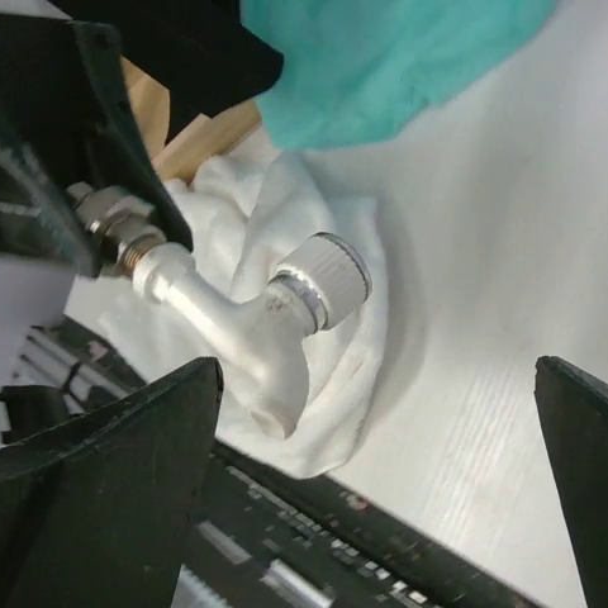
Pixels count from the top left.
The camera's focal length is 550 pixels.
Query: Check whether the white plastic faucet sits less than 0.04 m away from the jaw tips. (Y/N)
Result: N
Query: How far is it, along the gripper's heading, from the fingertips to the ridged white knob?
Result: Still 0.075 m.
